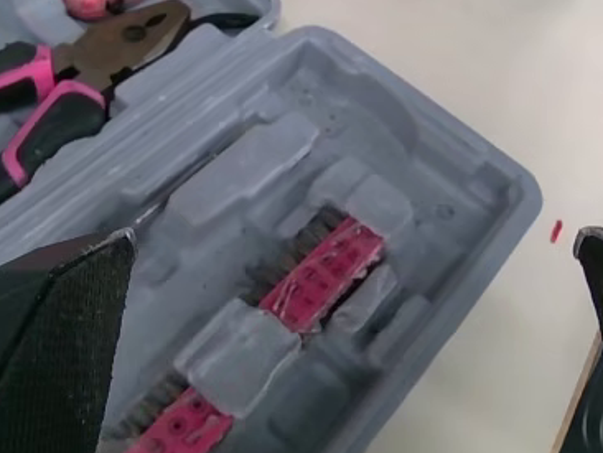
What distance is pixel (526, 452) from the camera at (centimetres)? 22.0
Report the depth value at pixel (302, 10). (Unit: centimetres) 29.8
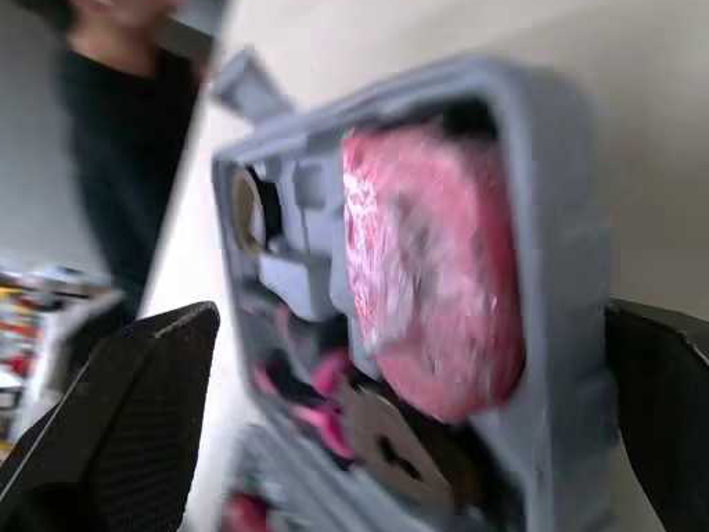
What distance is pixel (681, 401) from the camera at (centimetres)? 7.0
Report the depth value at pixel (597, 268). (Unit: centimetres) 8.1
